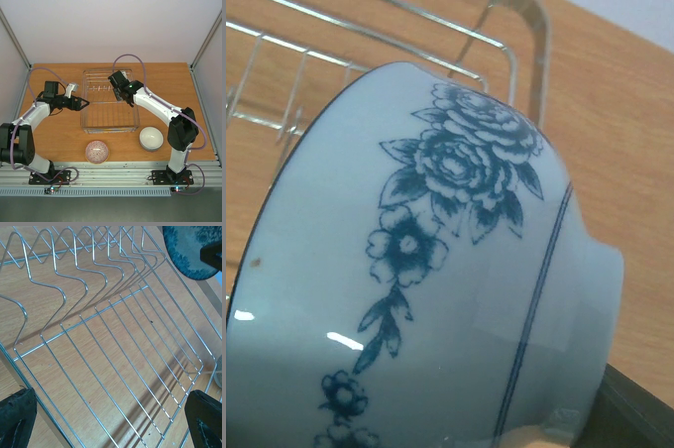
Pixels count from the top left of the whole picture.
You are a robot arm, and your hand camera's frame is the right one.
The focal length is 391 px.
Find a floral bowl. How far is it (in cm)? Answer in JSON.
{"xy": [423, 286], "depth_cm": 6.2}
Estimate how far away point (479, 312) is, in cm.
6.4
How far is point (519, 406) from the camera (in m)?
0.07
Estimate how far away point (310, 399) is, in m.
0.06
